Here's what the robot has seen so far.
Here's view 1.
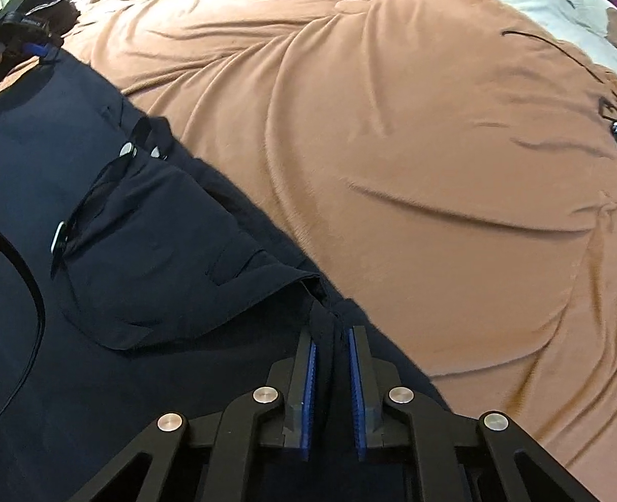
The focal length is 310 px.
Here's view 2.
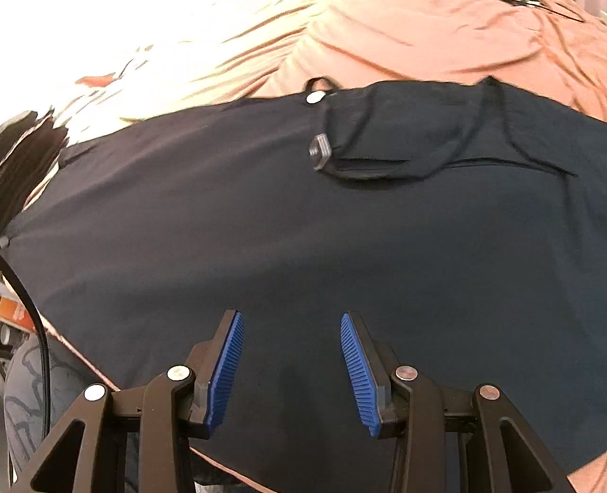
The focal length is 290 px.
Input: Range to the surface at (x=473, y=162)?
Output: Roughly 162 millimetres.
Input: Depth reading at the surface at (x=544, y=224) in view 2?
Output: Roughly 132 millimetres from the viewpoint.
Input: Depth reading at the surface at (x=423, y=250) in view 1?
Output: It's 168 millimetres away.
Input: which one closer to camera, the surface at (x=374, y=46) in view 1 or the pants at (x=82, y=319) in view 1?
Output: Pretty sure it's the pants at (x=82, y=319) in view 1.
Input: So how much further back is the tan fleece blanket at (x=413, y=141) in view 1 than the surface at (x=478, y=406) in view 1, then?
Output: Close to 67 millimetres.
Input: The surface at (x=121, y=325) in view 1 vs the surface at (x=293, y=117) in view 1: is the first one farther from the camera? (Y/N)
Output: N
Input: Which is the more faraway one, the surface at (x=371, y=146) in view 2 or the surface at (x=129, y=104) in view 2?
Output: The surface at (x=129, y=104) in view 2 lies farther out.
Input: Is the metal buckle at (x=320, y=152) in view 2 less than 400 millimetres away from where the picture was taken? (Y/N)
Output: Y
